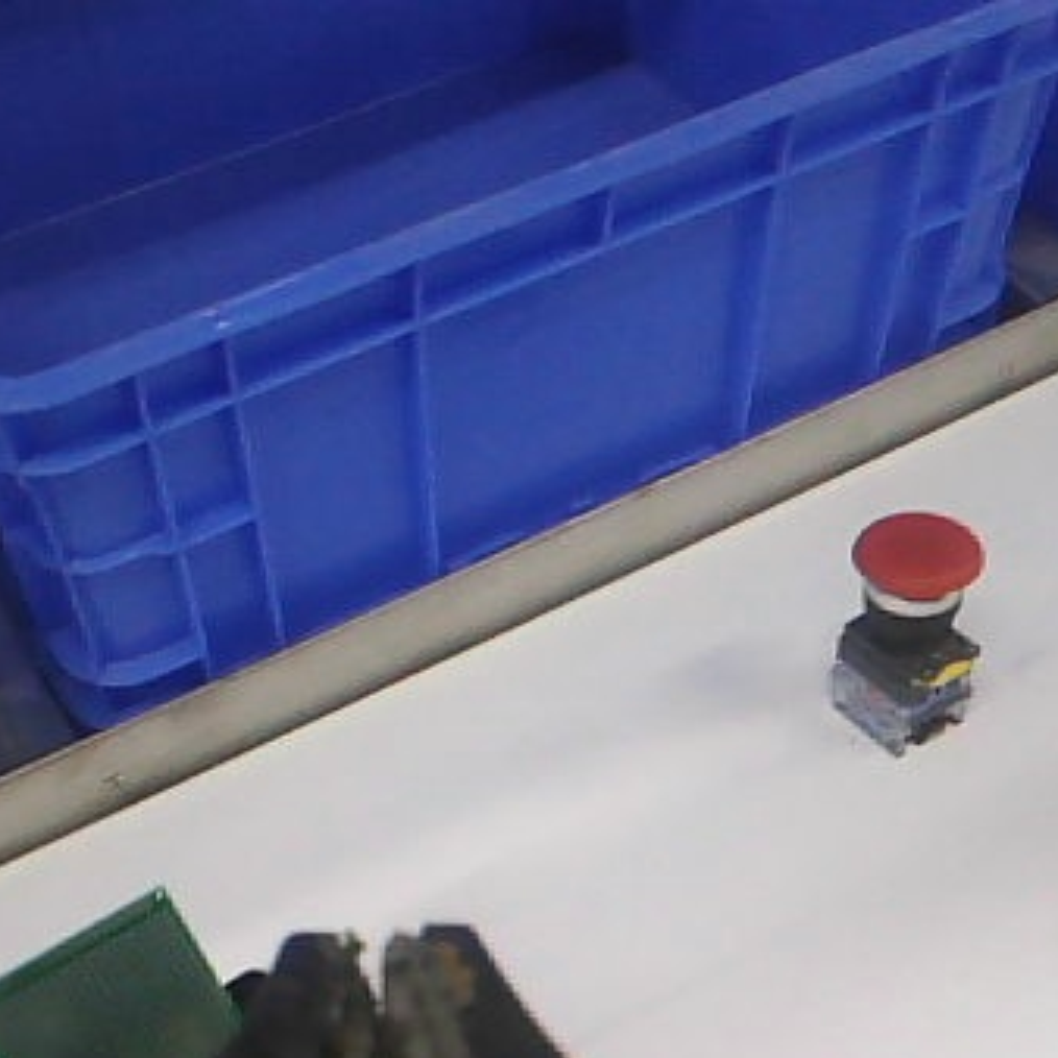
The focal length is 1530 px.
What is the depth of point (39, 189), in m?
0.727
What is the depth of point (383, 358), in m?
0.485
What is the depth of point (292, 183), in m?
0.745
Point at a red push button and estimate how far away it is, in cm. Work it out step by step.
Location: (915, 555)
Edge pixels: (852, 557), (984, 557)
Span in pixels = 984 − 852 = 132 px
True span ≈ 3.9 cm
Distance from the camera = focal length × true span / span in pixels = 1530 × 3.9 / 132 = 45.2 cm
